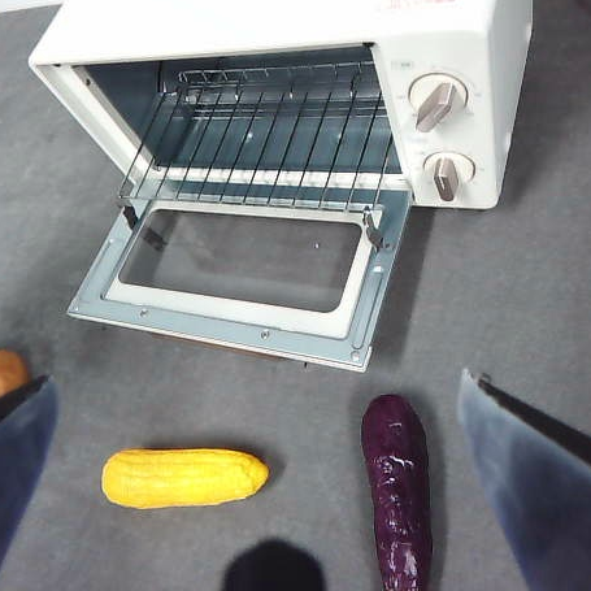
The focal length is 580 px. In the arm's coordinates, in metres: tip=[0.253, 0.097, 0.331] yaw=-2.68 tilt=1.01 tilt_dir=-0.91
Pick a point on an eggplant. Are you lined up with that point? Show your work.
Eggplant: pixel (392, 434)
Spot straight below the gripper: (403, 578)
Error right in the picture ≈ 0.006 m
Error up in the picture ≈ 0.085 m
Picture right, in the arm's axes = (cos(yaw), sin(yaw)) = (cos(-2.68), sin(-2.68)) = (-0.895, -0.445)
Picture up, in the arm's axes = (-sin(yaw), cos(yaw)) = (0.445, -0.895)
Move = error right × picture right + error up × picture up = 0.006 × (-0.895, -0.445) + 0.085 × (0.445, -0.895) = (0.032, -0.079) m
Target = tip + move = (0.253, 0.097) + (0.032, -0.079) = (0.285, 0.018) m
Distance to move = √(0.032² + (-0.079)²) = 0.085 m
Lined up (within 0.02 m)? 0.085 ≥ 0.02, so no
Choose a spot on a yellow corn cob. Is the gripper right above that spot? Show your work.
Yellow corn cob: pixel (191, 477)
Spot straight below the gripper: (403, 578)
Error right in the picture ≈ -0.144 m
Error up in the picture ≈ 0.072 m
Picture right, in the arm's axes = (cos(yaw), sin(yaw)) = (cos(-2.68), sin(-2.68)) = (-0.895, -0.445)
Picture up, in the arm's axes = (-sin(yaw), cos(yaw)) = (0.445, -0.895)
Move = error right × picture right + error up × picture up = -0.144 × (-0.895, -0.445) + 0.072 × (0.445, -0.895) = (0.161, 0.000) m
Target = tip + move = (0.253, 0.097) + (0.161, 0.000) = (0.414, 0.097) m
Distance to move = √(0.161² + 0.000²) = 0.161 m
Lined up (within 0.02 m)? 0.161 ≥ 0.02, so no
